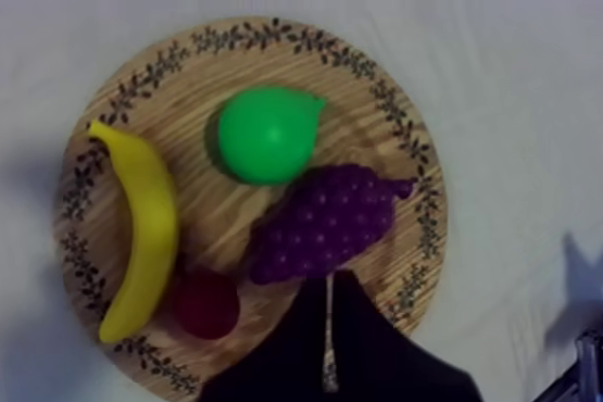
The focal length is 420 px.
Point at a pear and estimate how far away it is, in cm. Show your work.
Pixel: (266, 134)
Edges: (252, 183), (278, 86)
Span in pixels = sqrt((278 - 252)^2 + (183 - 86)^2) = 100 px
Real span: about 6.9 cm
Depth = focal length * real span / span in pixels = 420 * 6.9 / 100 = 29.0 cm
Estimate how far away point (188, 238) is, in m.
0.31
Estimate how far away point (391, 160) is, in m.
0.36
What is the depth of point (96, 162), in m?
0.28
